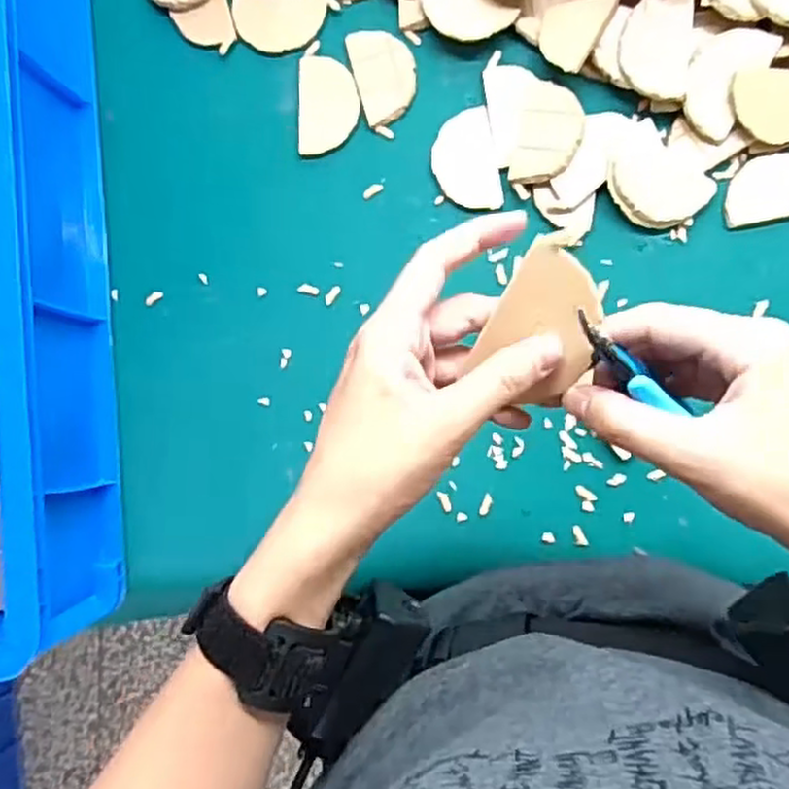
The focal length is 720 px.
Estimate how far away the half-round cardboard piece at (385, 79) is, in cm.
51.3
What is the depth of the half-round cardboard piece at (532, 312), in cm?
28.3
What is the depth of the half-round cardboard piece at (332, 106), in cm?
51.5
